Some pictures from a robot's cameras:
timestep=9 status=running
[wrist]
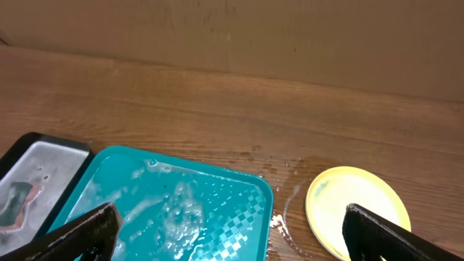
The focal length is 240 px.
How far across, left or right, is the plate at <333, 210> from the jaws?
Roughly 20.4 centimeters to the right.
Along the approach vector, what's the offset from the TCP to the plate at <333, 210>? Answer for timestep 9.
28.5 centimeters from the fingertips.
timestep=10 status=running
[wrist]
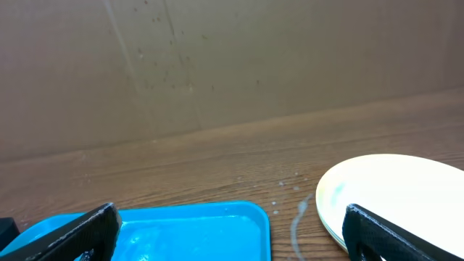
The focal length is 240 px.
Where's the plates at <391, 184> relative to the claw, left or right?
For the plates at <391, 184>, it's right.
